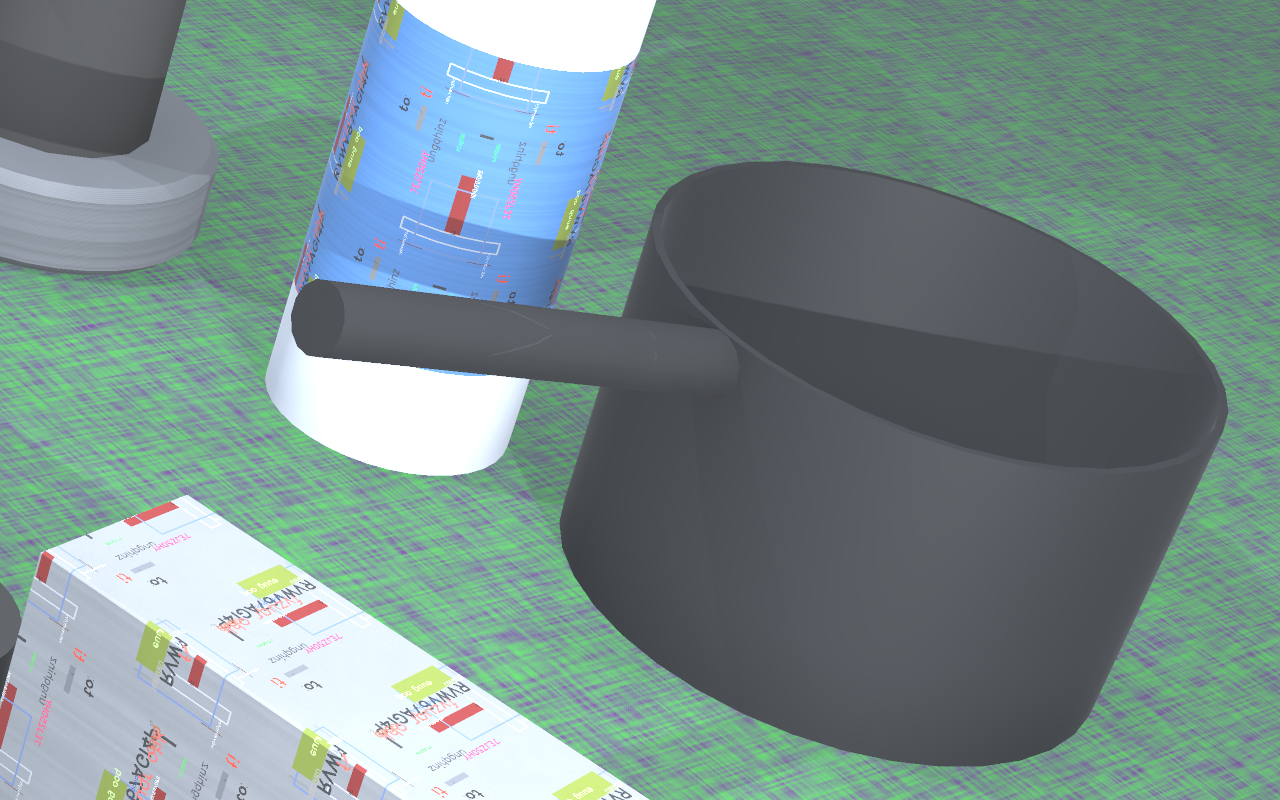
Input: Checking: how far is the spot at (431, 646) from my camera right now in m?
Output: The camera is 1.125 meters from the spot at (431, 646).
Input: Could you check which is nearer to the camera, the pot at pixel (829, 502) or the spot at (615, 312)?
Output: The pot at pixel (829, 502) is the nearer one.
Input: What's the z-distance of the spot at (1201, 369) from the camera in m?
Output: It's roughly 1.211 meters from the lens.
